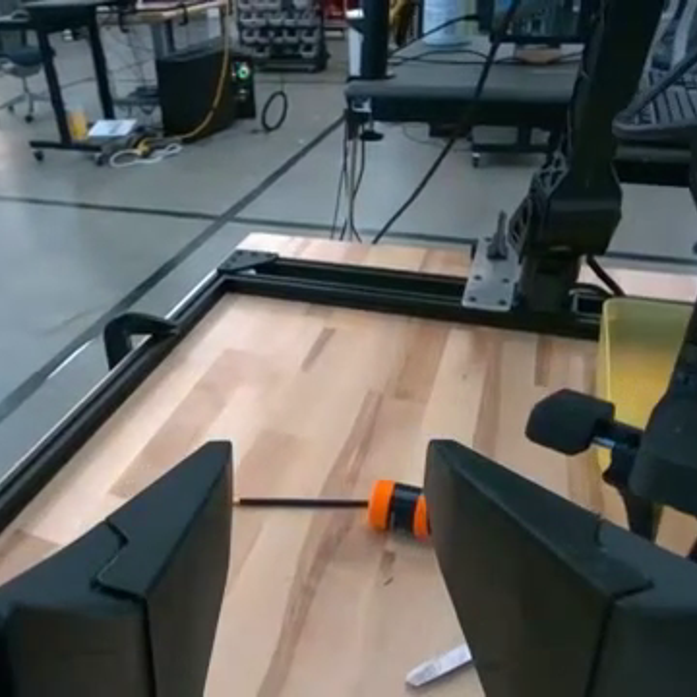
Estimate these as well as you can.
[INFO] the orange-banded paint pot at column 397, row 502 lateral displacement relative to the gripper: 7.3 cm right
[INFO] forward fingertip travel left to the orange-banded paint pot at column 397, row 502: 27.9 cm
